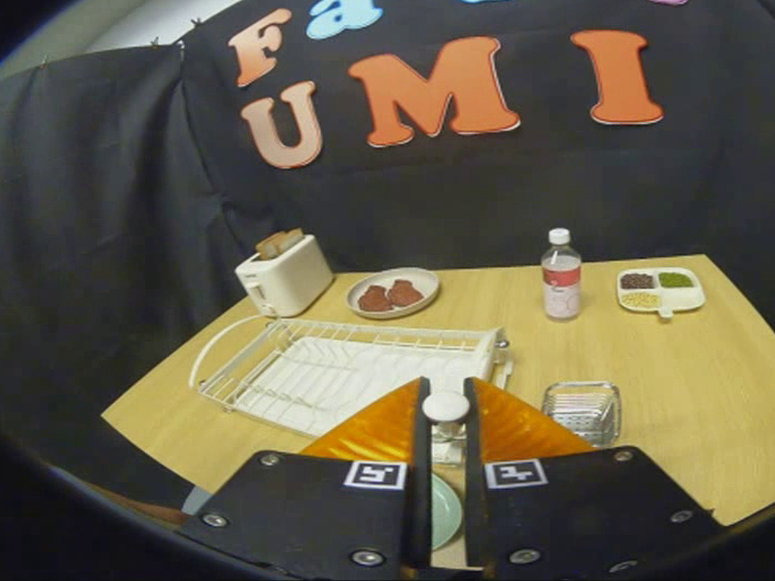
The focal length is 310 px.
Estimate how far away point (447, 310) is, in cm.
59.3
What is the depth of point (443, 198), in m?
0.705
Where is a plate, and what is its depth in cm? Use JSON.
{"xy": [423, 279], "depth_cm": 68.9}
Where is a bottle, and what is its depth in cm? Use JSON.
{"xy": [561, 257], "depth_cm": 42.6}
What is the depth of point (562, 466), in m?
0.068
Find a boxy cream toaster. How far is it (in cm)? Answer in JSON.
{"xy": [287, 279], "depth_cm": 61.3}
